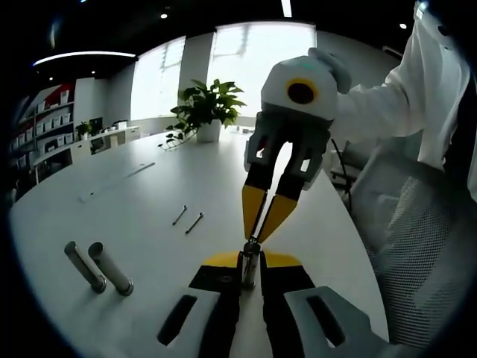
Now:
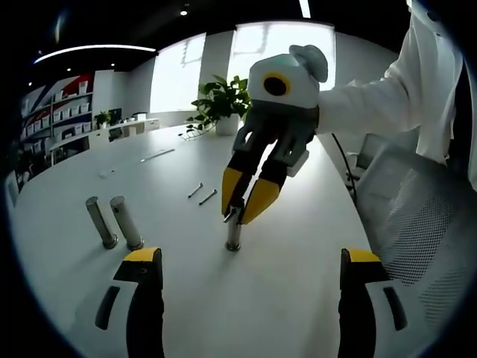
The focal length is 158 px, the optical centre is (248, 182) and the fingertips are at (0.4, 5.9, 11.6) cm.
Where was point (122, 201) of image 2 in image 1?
[101, 248]
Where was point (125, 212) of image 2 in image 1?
[106, 260]
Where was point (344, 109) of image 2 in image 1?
[351, 115]
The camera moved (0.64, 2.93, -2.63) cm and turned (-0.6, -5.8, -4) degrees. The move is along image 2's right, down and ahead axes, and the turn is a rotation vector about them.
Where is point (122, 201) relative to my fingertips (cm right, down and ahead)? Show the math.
In image 1: (101, 248)
Lens distortion: too large to triangulate
Estimated depth ≈ 12.2 cm
Right of the camera ≈ -12.7 cm
Down from the camera ≈ 2.0 cm
Offset = (right, down, depth) - fingertips = (-12.7, 2.0, 12.2) - (0.4, 5.9, 11.6) = (-13.1, -3.9, 0.6) cm
Is that point where the fingertips would close? no
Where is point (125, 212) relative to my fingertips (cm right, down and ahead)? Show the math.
In image 1: (106, 260)
Lens distortion: too large to triangulate
Estimated depth ≈ 12.6 cm
Right of the camera ≈ -12.8 cm
Down from the camera ≈ 3.2 cm
Offset = (right, down, depth) - fingertips = (-12.8, 3.2, 12.6) - (0.4, 5.9, 11.6) = (-13.2, -2.7, 1.0) cm
Is that point where the fingertips would close? no
